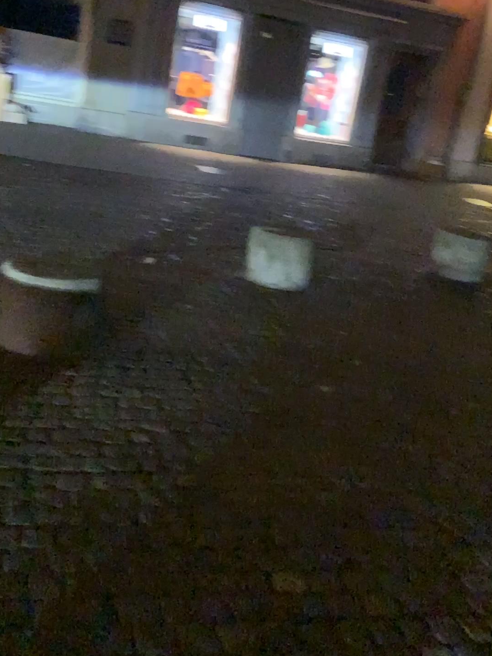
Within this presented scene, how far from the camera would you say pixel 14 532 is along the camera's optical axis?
2169 mm

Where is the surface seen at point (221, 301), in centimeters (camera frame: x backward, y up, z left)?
(-469, 17, 15)

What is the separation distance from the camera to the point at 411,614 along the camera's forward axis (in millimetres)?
2079

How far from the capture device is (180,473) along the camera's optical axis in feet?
8.58

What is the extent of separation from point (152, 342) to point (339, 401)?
1017 millimetres

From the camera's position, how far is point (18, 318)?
3.37 meters

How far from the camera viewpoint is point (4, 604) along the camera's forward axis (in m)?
1.89

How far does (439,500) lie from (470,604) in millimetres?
596

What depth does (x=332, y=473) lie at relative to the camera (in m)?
2.80

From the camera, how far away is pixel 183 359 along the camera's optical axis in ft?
12.0

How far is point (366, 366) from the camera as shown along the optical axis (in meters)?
4.01

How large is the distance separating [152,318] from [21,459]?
67.5 inches

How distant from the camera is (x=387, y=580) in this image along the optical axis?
2216 mm

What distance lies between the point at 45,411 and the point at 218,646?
53.1 inches

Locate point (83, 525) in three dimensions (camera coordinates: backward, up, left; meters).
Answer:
(-2.24, -0.59, 0.49)

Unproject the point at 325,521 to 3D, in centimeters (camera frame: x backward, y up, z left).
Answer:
(-247, -64, -26)

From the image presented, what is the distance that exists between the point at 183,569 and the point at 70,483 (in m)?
0.54
